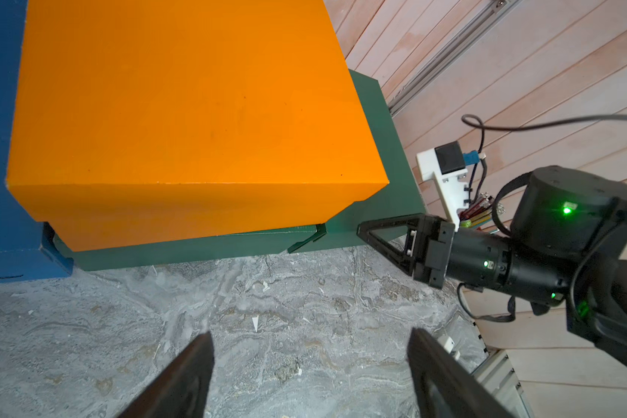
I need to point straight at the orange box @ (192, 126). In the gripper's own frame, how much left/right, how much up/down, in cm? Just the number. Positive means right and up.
[-7.7, 5.4]
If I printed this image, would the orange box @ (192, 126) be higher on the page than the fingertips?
yes
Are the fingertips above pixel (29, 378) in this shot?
yes
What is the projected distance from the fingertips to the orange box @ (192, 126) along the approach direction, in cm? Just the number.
10.0
